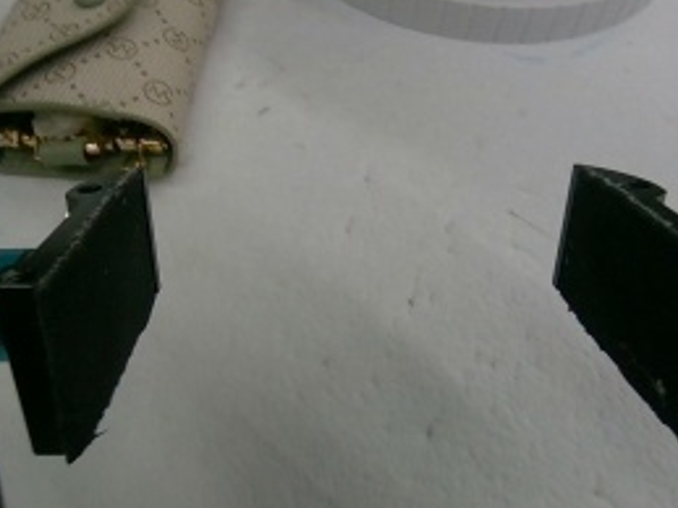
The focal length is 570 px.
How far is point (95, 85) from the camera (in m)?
0.15
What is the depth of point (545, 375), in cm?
13.7
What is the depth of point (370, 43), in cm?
20.6
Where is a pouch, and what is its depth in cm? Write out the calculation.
Pixel: (77, 92)
Edges: (7, 20), (198, 74)
Apparent size = sqrt((198 - 7)^2 + (74 - 20)^2) = 198 px
Physical size: about 5.6 cm
Distance = focal length * physical size / apparent size = 570 * 5.6 / 198 = 16.1 cm
